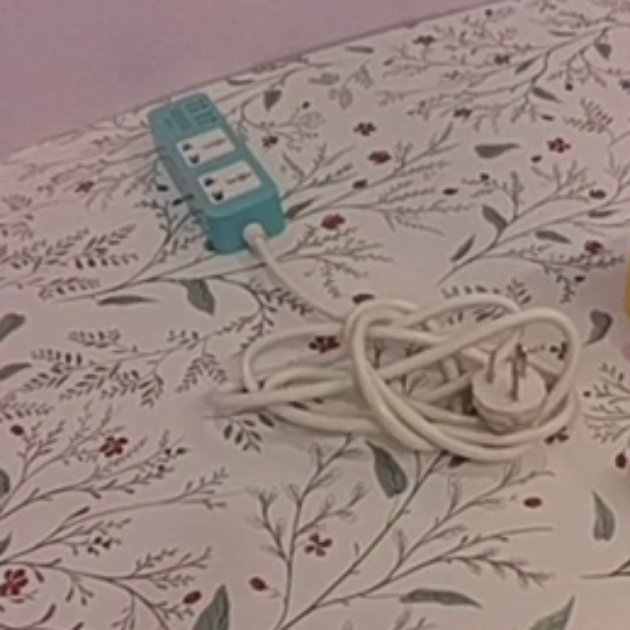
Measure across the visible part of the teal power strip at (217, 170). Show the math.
True size ≈ 5.2 cm
Edge pixels: (183, 191), (250, 151)
Apparent size = √((250 − 183)² + (191 − 151)²) = 78 px
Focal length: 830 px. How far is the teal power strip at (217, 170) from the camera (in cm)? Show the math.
Depth = focal length × true size / apparent size = 830 × 5.2 / 78 = 55.3 cm
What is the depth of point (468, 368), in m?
0.414
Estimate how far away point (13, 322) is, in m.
0.483
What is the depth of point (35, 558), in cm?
36.9
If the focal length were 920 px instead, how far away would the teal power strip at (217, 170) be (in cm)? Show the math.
Depth = focal length × true size / apparent size = 920 × 5.2 / 78 = 61.3 cm
